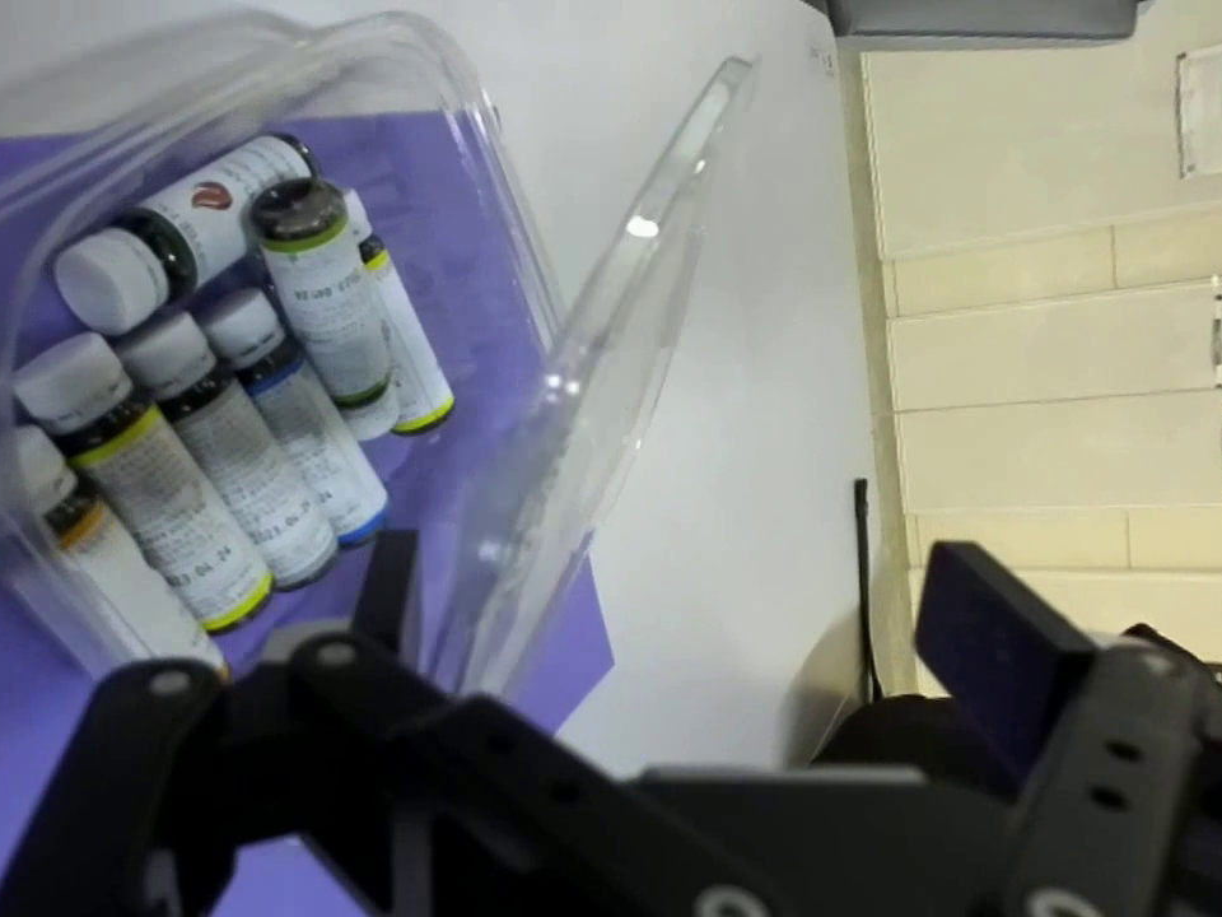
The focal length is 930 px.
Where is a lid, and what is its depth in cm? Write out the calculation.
Pixel: (110, 269)
Opposite edges: (81, 239), (141, 320)
Size in pixels = √((141 - 81)² + (320 - 239)²) = 101 px
Actual size ≈ 2.2 cm
Distance from the camera = focal length · actual size / size in pixels = 930 · 2.2 / 101 = 20.3 cm
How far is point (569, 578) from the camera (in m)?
0.423
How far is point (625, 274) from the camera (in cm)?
48.2
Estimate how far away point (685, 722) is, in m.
0.530
